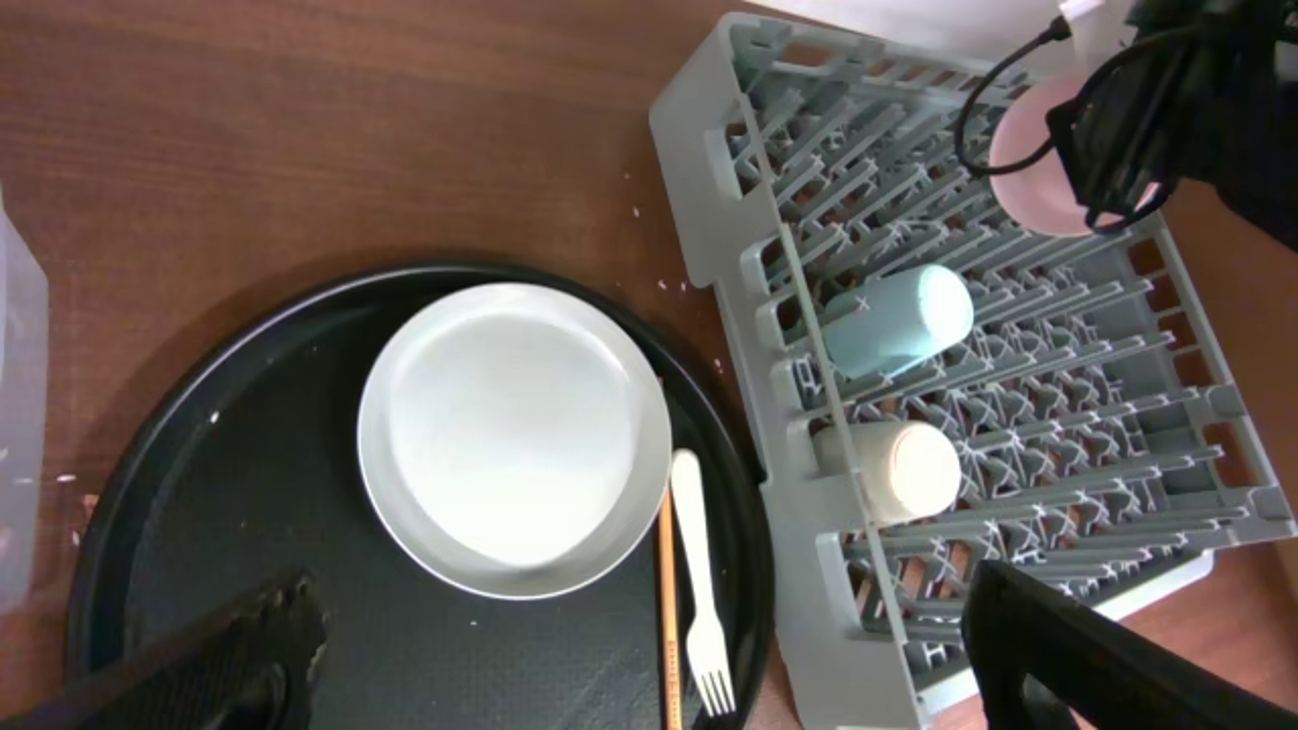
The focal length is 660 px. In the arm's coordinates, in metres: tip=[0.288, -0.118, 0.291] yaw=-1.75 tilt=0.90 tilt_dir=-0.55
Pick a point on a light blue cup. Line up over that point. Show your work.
Light blue cup: at (903, 315)
Where the gripper would land: (410, 605)
Offset right in the picture ~ 0.284 m
Offset up in the picture ~ 0.190 m
Picture right, in the arm's axes = (cos(yaw), sin(yaw)) = (cos(-1.75), sin(-1.75)) = (-0.178, -0.984)
Picture up, in the arm's axes = (-sin(yaw), cos(yaw)) = (0.984, -0.178)
Move = offset right * picture right + offset up * picture up = 0.284 * (-0.178, -0.984) + 0.190 * (0.984, -0.178) = (0.136, -0.313) m
New position = tip + move = (0.288, -0.118) + (0.136, -0.313) = (0.424, -0.431) m
Length of the move = sqrt(0.136**2 + (-0.313)**2) = 0.341 m
Lined up to begin with (within 0.02 m)? 0.341 >= 0.02, so no
